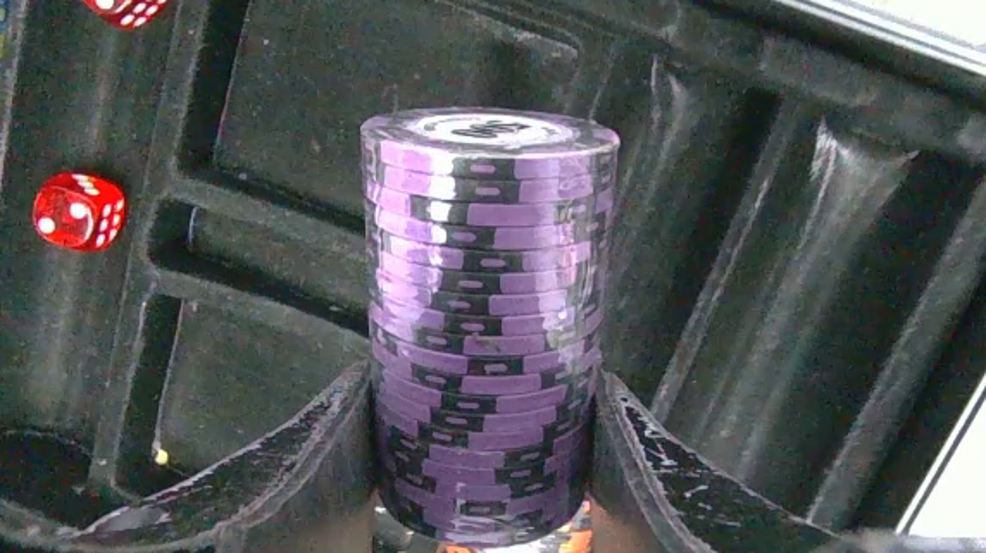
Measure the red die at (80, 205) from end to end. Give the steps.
Physical size ~ 2.2 cm
Edges: (64, 246), (93, 176)
Size in the image = sqrt((93 - 64)**2 + (246 - 176)**2) = 76 px
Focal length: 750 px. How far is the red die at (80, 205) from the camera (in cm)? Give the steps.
Depth = focal length * physical size / size in the image = 750 * 2.2 / 76 = 21.7 cm
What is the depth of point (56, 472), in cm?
23.2
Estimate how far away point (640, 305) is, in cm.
20.4
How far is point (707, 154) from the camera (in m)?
0.191
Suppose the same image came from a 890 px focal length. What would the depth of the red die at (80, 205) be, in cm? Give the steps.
Depth = focal length * physical size / size in the image = 890 * 2.2 / 76 = 25.8 cm
